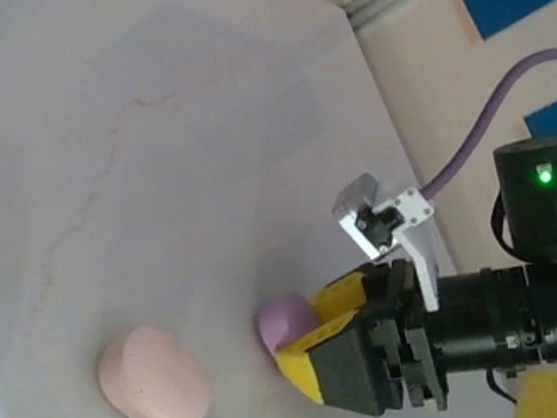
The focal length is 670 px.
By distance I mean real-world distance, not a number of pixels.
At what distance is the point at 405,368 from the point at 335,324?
0.047 meters

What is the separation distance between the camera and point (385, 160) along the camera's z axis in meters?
0.753

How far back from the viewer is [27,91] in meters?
0.365

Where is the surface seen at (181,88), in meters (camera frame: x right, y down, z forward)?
(-0.073, -0.091, 0.489)

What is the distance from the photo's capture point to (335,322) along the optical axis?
0.405 metres

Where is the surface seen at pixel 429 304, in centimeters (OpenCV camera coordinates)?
(8.5, 5.3, 38.8)

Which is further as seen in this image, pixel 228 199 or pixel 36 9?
pixel 228 199

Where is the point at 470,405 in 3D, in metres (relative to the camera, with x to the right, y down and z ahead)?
(0.180, 0.185, 0.656)

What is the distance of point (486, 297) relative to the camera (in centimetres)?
38.8

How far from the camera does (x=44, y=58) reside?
0.387 metres

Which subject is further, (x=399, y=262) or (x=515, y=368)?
(x=399, y=262)

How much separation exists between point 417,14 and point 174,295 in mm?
643

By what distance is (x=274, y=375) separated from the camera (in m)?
0.439

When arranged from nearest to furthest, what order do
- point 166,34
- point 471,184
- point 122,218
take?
point 122,218 < point 166,34 < point 471,184

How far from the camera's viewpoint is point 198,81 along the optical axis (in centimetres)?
51.4

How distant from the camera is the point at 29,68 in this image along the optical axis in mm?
373

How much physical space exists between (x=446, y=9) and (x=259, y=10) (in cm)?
32.9

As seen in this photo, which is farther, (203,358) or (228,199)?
(228,199)

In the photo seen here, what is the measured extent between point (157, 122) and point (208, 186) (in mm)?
57

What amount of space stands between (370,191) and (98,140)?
0.165 m

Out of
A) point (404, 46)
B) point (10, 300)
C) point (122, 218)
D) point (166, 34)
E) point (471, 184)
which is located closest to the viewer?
point (10, 300)

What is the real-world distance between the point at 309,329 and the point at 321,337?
4.3 centimetres

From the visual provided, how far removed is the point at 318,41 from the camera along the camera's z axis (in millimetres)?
750
